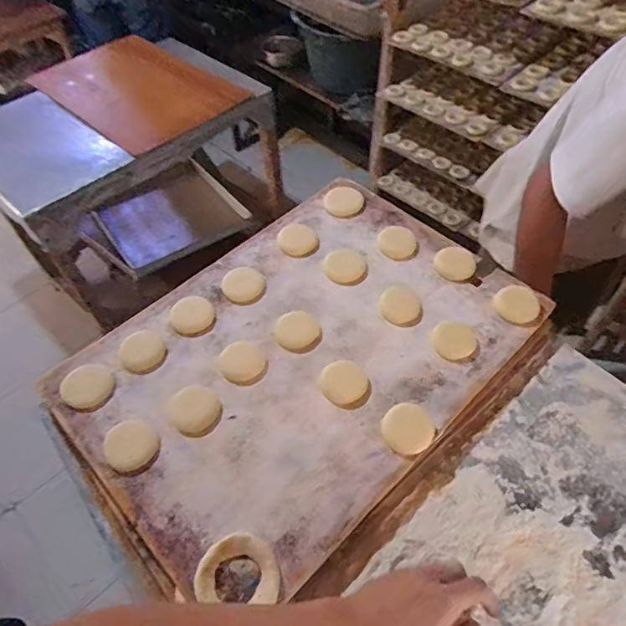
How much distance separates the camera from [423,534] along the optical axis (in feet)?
1.83

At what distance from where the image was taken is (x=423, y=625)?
399mm

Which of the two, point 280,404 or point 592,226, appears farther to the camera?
point 592,226

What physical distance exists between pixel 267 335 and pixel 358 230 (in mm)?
248

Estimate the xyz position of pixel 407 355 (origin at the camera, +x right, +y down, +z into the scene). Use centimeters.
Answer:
(12.8, 5.8, 65.8)

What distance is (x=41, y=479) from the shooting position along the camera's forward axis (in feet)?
5.24

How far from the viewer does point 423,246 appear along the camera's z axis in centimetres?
77.3

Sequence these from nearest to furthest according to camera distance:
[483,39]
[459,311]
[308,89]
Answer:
[459,311], [483,39], [308,89]

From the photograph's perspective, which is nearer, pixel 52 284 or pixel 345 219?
pixel 345 219

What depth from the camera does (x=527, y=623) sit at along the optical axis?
50.1 cm

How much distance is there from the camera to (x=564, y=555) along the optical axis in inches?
21.11

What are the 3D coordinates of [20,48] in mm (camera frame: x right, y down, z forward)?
(-1395, -1259, 2306)

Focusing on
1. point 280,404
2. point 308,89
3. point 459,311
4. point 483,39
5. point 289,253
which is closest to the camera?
point 280,404

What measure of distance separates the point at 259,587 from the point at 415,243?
0.53m

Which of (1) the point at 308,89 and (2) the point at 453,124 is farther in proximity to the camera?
(1) the point at 308,89

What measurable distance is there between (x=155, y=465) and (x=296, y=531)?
0.19 m

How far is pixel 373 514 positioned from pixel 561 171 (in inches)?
23.32

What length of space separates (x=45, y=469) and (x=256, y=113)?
139.2cm

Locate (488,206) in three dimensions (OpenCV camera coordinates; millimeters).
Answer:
(390, -238, 1077)

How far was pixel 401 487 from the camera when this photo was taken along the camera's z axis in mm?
590

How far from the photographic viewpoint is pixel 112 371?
0.67 meters

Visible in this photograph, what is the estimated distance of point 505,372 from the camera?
660 mm

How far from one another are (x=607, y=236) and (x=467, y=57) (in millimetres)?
888
